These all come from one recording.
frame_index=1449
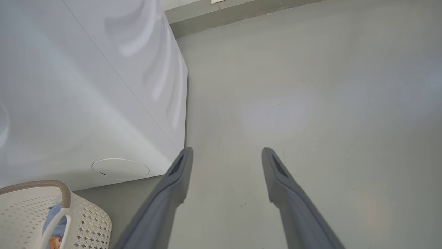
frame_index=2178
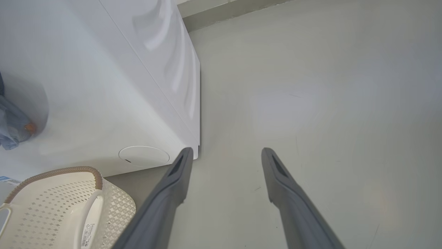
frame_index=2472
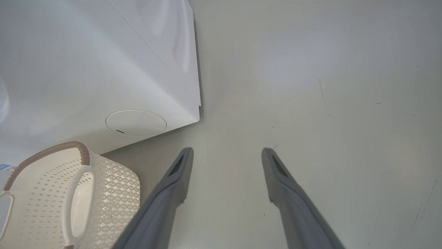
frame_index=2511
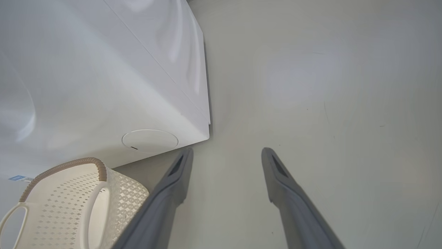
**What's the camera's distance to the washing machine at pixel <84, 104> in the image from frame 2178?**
Approximately 24.8 cm.

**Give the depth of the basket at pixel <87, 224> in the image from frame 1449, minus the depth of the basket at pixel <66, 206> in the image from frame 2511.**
-11.4 cm.

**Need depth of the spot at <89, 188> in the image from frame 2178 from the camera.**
Approximately 40.9 cm.

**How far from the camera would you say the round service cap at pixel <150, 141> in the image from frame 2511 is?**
Approximately 34.7 cm.

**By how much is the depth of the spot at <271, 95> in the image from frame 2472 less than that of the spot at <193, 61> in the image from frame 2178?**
22.9 cm.

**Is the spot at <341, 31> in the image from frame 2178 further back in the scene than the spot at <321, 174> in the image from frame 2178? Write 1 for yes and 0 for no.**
1

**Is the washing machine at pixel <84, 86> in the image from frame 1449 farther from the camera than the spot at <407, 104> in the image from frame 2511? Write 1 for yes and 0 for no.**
0

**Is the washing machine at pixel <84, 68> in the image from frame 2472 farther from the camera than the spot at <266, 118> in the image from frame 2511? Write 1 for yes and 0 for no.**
0

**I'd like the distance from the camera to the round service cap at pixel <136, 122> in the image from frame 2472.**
Approximately 32.4 cm.

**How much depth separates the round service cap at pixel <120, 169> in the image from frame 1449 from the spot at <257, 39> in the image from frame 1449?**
Approximately 31.4 cm.

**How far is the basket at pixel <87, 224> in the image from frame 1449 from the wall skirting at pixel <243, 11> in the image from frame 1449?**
Approximately 89.2 cm.

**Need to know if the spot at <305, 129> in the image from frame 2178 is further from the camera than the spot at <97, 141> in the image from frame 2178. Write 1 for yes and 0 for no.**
1

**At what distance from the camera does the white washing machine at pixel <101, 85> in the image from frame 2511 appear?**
Approximately 21.1 cm.

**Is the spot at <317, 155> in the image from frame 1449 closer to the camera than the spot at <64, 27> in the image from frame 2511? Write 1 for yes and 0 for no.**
0

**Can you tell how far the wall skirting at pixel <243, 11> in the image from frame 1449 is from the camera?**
Approximately 76.1 cm.

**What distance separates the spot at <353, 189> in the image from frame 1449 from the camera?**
Approximately 30.1 cm.

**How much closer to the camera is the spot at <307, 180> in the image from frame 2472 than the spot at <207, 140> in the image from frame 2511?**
13.9 cm.

